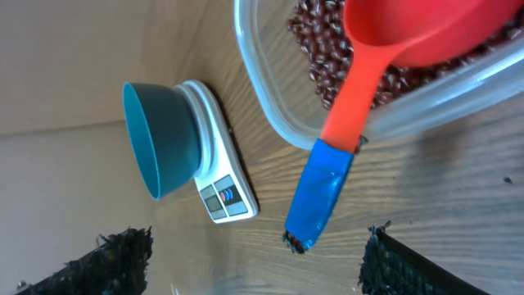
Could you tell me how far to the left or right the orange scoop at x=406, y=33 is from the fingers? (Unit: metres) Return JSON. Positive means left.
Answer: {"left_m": -0.058}
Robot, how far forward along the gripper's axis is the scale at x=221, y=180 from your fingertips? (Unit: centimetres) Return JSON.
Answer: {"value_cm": 24.6}
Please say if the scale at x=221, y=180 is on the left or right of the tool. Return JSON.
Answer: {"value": "left"}
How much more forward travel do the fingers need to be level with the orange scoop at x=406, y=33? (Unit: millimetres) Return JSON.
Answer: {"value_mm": 41}
